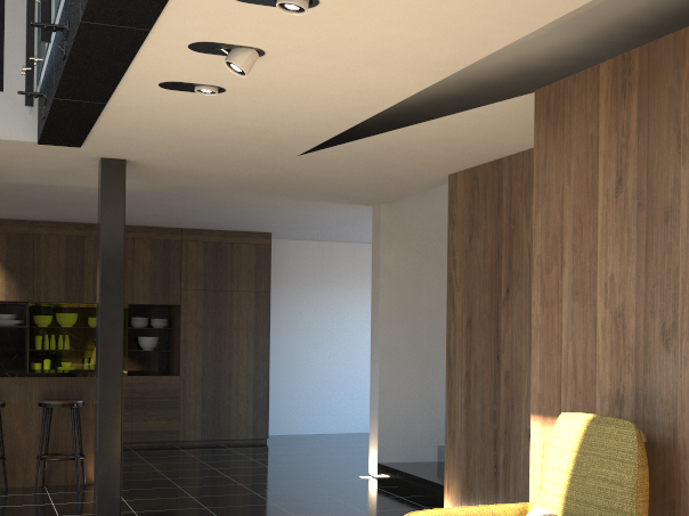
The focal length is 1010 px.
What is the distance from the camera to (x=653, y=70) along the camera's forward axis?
4299 mm

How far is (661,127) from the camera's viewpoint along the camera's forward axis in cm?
422

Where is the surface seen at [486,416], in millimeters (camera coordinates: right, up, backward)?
(1034, -1154, -7271)

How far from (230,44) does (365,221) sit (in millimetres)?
7075

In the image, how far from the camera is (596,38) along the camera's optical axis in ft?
17.7

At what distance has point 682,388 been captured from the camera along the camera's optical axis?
3.99 meters

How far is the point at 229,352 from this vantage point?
12786 mm

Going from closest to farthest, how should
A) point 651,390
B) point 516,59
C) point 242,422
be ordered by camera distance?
point 651,390, point 516,59, point 242,422

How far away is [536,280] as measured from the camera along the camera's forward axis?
16.8ft

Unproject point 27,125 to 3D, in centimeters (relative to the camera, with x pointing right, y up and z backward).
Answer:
(-213, 88, -702)

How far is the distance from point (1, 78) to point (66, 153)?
26.8 inches

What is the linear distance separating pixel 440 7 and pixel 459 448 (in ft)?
14.6

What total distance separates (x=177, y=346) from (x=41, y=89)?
6.47 meters

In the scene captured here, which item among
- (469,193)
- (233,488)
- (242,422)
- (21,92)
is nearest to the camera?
(21,92)

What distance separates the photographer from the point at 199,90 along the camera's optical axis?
17.7 ft

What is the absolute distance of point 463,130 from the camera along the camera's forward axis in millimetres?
6299

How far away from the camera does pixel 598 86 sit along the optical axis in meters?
4.68

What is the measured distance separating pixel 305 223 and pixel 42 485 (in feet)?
14.2

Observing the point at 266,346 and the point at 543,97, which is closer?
the point at 543,97

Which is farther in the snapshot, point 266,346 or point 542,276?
point 266,346

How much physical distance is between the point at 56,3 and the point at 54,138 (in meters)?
2.19

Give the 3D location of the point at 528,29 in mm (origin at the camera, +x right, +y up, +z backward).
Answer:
(760, 942, -4200)

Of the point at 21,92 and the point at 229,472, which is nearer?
the point at 21,92
